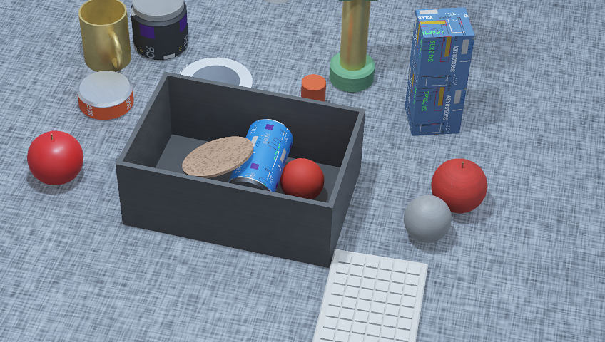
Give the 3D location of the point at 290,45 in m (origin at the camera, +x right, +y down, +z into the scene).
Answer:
(-0.019, -0.207, 1.992)

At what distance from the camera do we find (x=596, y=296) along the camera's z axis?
162.7 cm

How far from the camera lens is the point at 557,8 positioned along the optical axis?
6.826 feet

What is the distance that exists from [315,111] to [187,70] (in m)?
0.255

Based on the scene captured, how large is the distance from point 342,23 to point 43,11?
540 millimetres

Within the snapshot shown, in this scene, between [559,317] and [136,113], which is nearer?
[559,317]

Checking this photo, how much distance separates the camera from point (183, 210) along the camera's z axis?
1.645 metres

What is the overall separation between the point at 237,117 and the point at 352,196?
20.4 centimetres

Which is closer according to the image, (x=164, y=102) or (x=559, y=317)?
(x=559, y=317)

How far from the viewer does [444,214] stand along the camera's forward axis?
1.650m

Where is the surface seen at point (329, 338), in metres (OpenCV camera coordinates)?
(0.035, 0.215, 1.545)

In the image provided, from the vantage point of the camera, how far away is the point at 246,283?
1628 millimetres

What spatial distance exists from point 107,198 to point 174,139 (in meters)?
0.151

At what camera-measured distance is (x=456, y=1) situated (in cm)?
209.0

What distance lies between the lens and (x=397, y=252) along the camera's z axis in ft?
5.492

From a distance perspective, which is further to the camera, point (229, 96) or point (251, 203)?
point (229, 96)

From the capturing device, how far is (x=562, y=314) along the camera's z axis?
1603 mm
